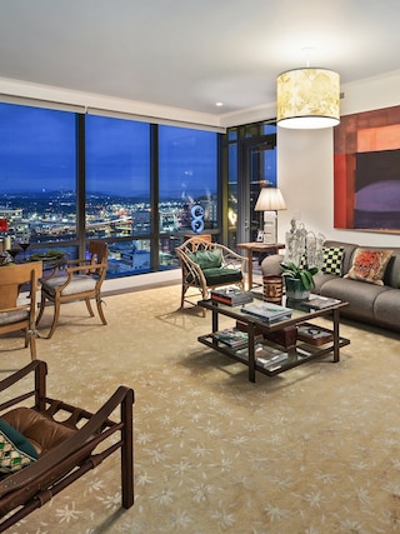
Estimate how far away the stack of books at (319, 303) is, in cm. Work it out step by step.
Opposite edges: (302, 303), (341, 301)
True size: about 32.7 cm
Size in pixels = sqrt((341 - 302)^2 + (303 - 301)^2) = 39 px
Focal length: about 440 px
Distance from the camera = focal length * true size / size in pixels = 440 * 32.7 / 39 = 368.9 cm
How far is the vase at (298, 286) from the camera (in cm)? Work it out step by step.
Opposite edges: (285, 288), (310, 288)
True size: about 21.3 cm
Size in pixels = 310 - 285 = 25 px
Distance from the camera = focal length * true size / size in pixels = 440 * 21.3 / 25 = 374.9 cm
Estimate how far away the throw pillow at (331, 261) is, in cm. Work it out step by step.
Opposite edges: (333, 246), (333, 275)
True size: about 35.1 cm
Size in pixels = 275 - 246 = 29 px
Distance from the camera = focal length * true size / size in pixels = 440 * 35.1 / 29 = 532.6 cm
